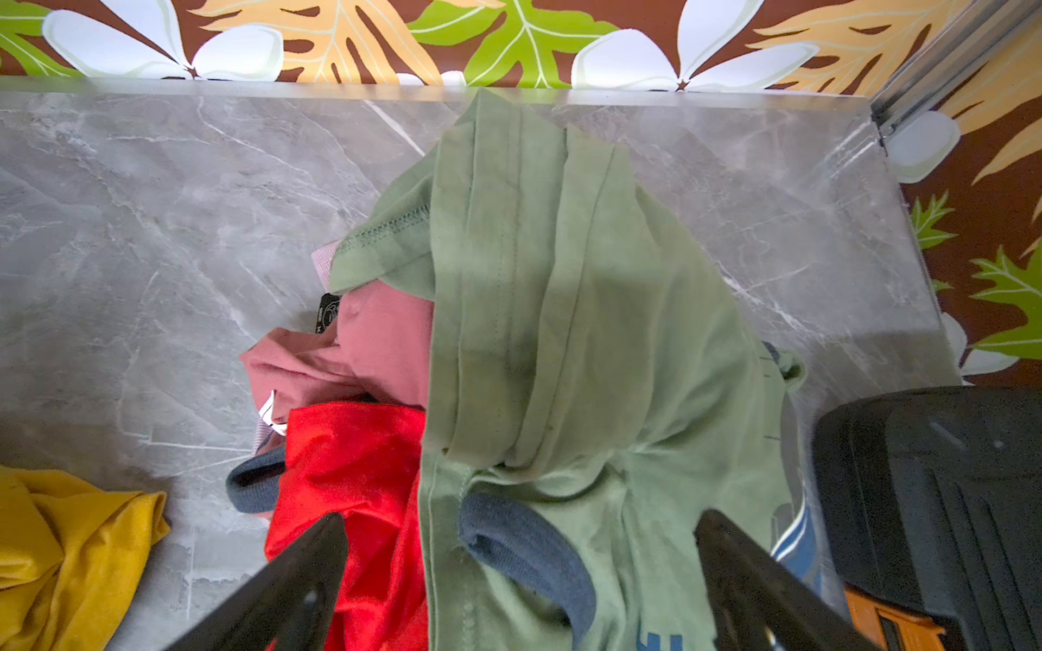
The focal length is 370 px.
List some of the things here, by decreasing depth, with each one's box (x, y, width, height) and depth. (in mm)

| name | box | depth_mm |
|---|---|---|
| red cloth | [240, 280, 193, 144] | 191 |
| dark gray sock | [226, 445, 59, 69] | 188 |
| red cloth | [265, 403, 163, 248] | 175 |
| dark gray sock | [459, 493, 137, 156] | 148 |
| green shirt | [331, 92, 458, 559] | 146 |

